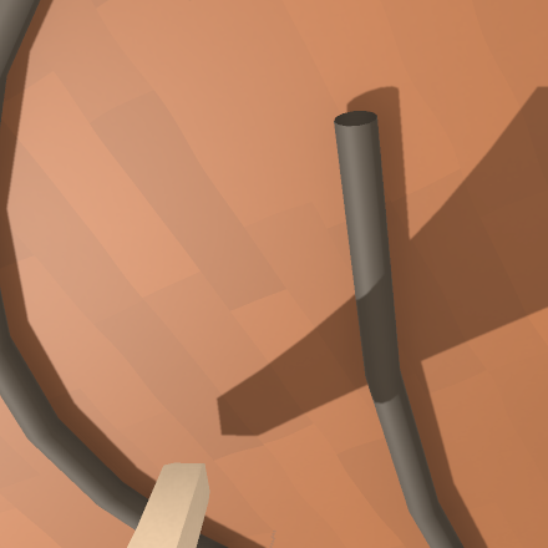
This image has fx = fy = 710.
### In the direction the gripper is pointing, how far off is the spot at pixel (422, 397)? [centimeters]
1

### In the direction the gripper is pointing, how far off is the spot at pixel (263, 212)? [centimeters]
1

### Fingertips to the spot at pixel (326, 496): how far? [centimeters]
2

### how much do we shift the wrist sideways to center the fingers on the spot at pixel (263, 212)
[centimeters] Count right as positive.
-2

